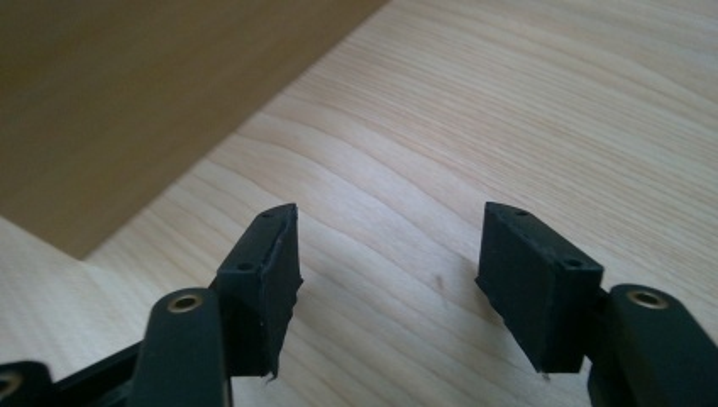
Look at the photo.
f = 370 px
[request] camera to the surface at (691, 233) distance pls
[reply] roughly 11.6 cm
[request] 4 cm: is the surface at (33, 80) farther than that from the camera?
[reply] yes
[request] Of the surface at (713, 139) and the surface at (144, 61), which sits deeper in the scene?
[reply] the surface at (713, 139)
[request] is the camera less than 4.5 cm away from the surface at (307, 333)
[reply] no
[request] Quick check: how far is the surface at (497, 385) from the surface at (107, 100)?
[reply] roughly 13.2 cm
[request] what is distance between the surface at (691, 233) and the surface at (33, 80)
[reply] roughly 18.9 cm
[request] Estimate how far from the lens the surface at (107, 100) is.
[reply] roughly 10.3 cm
